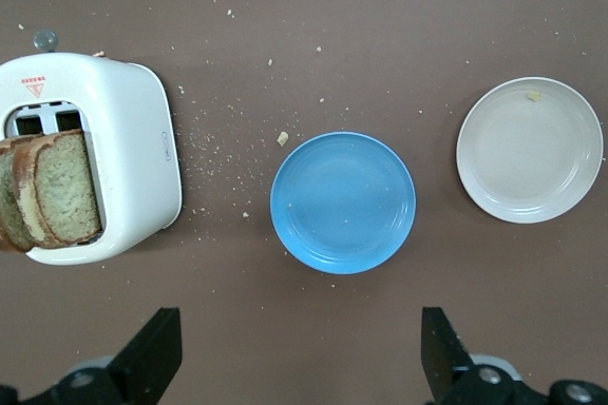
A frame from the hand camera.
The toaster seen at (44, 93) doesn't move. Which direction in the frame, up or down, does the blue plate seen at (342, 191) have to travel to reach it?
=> up
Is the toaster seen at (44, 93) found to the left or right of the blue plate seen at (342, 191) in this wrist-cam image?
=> left
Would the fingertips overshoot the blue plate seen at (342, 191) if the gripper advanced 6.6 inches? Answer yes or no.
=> No
